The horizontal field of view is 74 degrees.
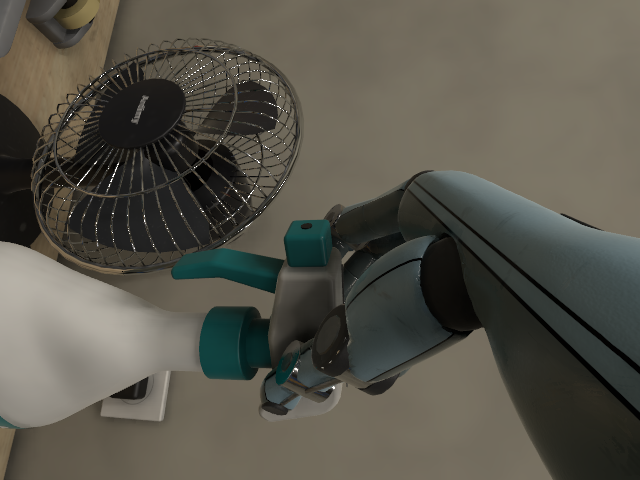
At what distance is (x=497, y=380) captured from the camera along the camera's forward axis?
0.464m

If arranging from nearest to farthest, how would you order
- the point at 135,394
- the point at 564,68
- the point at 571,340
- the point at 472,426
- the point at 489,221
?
the point at 571,340, the point at 489,221, the point at 472,426, the point at 135,394, the point at 564,68

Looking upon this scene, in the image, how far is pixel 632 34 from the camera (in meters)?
0.554

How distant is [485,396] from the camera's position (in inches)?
18.16

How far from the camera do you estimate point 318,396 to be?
0.530ft

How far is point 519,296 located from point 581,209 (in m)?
0.509

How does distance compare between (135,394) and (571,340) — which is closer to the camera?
(571,340)

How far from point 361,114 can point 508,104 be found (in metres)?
0.193

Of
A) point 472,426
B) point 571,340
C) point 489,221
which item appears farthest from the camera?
point 472,426

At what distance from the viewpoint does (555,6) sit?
1.928ft

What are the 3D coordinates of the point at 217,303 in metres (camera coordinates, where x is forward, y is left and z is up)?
(0.549, 0.133, -0.082)

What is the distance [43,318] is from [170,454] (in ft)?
1.283

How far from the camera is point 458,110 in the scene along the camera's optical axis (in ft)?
1.863

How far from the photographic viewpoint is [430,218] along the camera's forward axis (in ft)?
0.399

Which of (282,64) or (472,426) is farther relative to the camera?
(282,64)

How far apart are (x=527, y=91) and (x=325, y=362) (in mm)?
557

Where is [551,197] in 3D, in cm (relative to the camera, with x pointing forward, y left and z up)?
(51.1, -27.9, 5.1)

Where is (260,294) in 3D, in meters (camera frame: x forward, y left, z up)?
(0.542, 0.076, -0.070)

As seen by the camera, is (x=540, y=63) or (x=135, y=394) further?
(x=540, y=63)

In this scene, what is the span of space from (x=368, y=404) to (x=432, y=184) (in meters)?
0.403

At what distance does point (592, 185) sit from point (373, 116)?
0.285 metres

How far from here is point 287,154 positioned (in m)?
0.596

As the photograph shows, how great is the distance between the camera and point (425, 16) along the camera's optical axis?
2.041 feet
